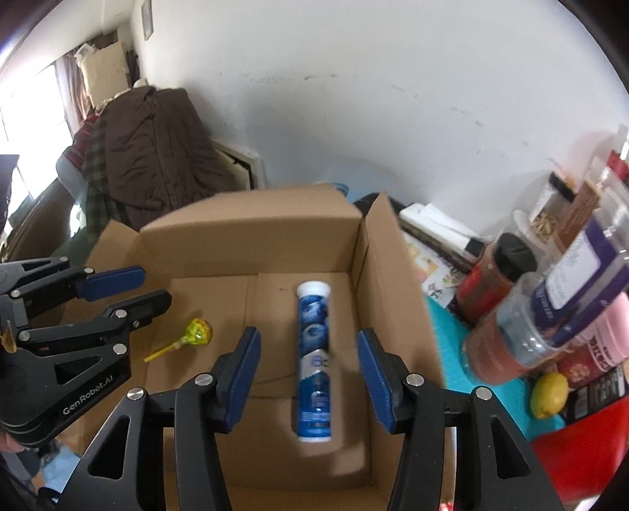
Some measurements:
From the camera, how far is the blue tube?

19.6 centimeters

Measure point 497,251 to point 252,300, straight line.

27.0 centimeters

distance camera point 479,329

19.8 centimeters

